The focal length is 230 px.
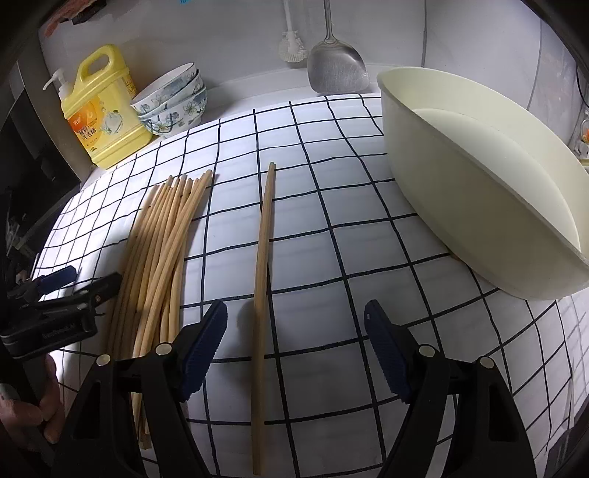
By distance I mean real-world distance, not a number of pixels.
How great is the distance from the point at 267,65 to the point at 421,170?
0.35 meters

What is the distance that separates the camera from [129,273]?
0.16 m

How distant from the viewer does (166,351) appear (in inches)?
2.76

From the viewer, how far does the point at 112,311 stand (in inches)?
5.49

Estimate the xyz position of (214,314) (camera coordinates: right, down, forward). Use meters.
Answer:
(-0.039, 0.031, 0.102)

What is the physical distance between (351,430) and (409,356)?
6.0 centimetres

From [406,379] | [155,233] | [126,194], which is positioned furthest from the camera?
[126,194]

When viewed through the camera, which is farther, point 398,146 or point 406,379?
point 398,146

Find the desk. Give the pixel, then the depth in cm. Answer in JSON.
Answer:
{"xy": [331, 257], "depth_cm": 14.6}

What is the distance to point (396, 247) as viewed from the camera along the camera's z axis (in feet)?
0.47

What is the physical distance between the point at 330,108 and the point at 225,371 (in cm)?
29.2

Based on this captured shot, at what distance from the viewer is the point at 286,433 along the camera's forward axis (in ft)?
0.30

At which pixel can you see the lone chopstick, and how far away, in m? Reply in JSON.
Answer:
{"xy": [263, 279], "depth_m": 0.140}

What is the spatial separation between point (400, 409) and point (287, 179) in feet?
0.62

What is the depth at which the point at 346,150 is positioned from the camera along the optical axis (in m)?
0.20

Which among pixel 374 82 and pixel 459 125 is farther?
pixel 374 82

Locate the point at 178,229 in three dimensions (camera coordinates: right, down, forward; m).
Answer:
(-0.097, -0.018, 0.169)

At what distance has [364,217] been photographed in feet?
0.52

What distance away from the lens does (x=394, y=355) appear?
2.95 inches
